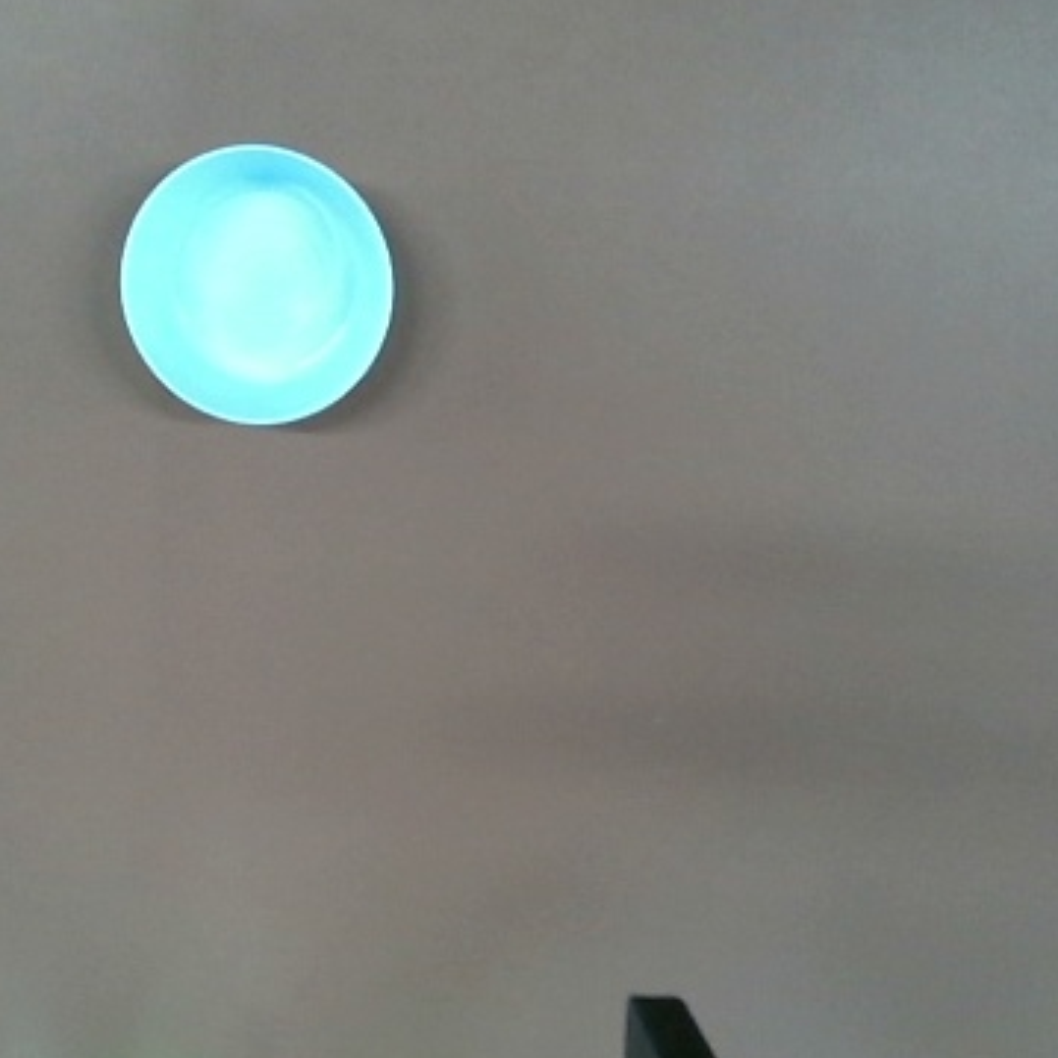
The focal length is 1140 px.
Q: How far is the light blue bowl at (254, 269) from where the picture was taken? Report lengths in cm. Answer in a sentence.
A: Along the camera's viewing axis, the light blue bowl at (254, 269) is 53.9 cm out.
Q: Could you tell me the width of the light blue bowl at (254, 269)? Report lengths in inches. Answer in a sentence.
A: The light blue bowl at (254, 269) measures 4.8 in across.
